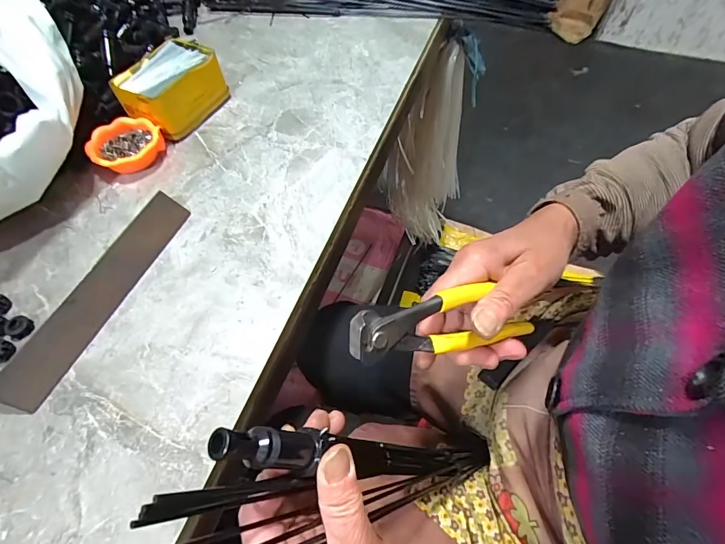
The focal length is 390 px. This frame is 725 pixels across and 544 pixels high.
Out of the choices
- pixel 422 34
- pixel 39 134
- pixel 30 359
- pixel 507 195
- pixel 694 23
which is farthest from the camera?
pixel 694 23

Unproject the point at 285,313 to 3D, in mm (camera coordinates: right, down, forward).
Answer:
(-69, 37, 349)

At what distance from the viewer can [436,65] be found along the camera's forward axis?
0.767 m

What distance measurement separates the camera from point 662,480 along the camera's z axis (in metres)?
0.187

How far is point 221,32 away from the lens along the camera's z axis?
0.651 metres

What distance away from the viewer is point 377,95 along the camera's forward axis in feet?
1.721

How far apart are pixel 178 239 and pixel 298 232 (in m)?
0.124

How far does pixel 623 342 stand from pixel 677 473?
7.4 centimetres

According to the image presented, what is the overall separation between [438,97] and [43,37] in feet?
2.234

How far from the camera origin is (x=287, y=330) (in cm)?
35.3

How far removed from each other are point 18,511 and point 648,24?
2634 millimetres

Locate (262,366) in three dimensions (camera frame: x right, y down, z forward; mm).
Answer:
(-83, 78, 324)

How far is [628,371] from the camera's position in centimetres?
22.0

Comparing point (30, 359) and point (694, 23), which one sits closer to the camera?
point (30, 359)

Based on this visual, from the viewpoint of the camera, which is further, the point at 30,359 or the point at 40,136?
the point at 40,136

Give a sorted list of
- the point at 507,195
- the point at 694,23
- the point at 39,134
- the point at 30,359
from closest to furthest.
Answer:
the point at 30,359 < the point at 39,134 < the point at 507,195 < the point at 694,23

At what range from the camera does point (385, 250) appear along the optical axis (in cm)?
135.4

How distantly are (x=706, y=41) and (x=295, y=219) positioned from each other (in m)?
2.526

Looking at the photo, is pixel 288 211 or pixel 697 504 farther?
pixel 288 211

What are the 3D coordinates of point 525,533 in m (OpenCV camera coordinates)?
(0.142, 0.228, 0.342)

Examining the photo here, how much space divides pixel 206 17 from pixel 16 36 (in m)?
0.371

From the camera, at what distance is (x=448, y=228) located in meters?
1.321

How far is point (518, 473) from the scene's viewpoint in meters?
0.361
